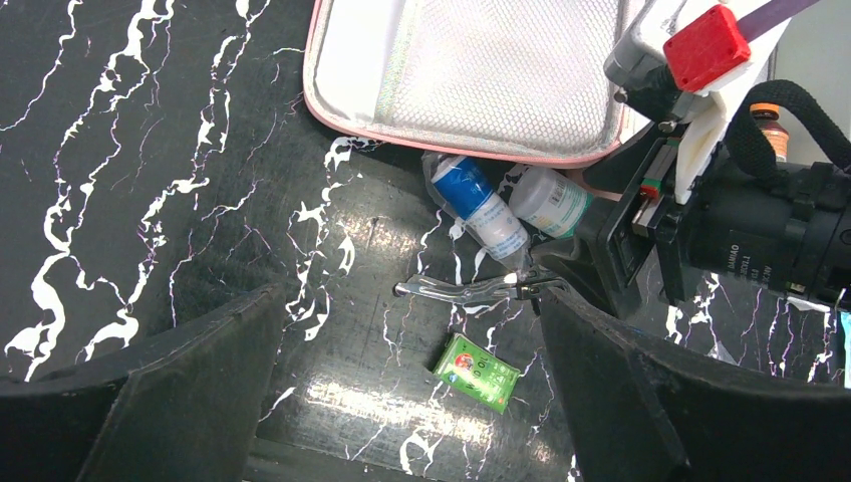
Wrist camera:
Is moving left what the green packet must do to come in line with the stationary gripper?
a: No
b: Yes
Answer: b
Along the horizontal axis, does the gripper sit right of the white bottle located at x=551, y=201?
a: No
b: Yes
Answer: a
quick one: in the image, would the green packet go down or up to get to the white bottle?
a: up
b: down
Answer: a
